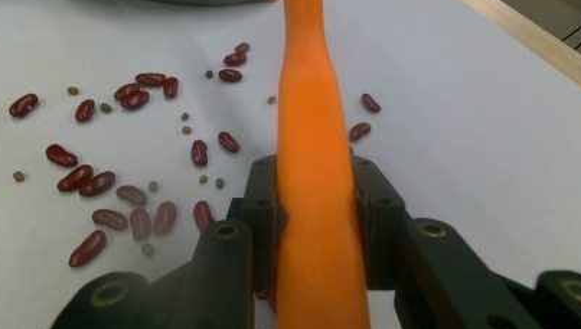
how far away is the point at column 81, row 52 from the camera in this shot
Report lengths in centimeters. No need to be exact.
Roughly 19 cm.
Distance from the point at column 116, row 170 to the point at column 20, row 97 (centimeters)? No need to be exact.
Estimated: 8 cm.
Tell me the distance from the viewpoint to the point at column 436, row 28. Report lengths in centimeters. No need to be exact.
27 cm or so.
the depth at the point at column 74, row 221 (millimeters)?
The point at column 74, row 221 sits about 137 mm away.
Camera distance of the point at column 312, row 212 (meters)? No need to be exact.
Roughly 0.08 m.
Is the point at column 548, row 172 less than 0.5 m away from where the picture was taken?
Yes
